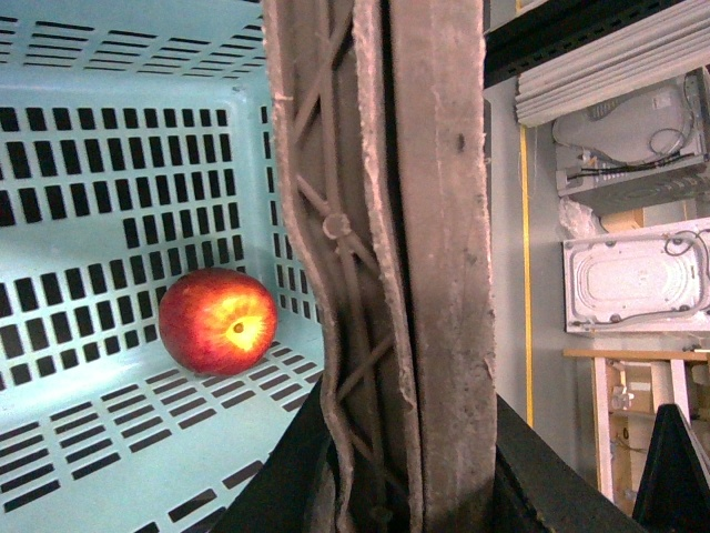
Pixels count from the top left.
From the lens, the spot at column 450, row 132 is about 65 mm away.
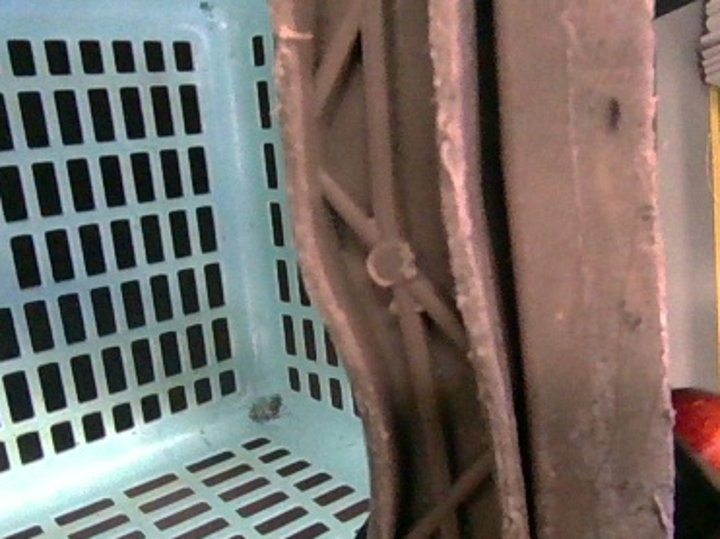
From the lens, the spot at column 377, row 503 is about 72 mm away.
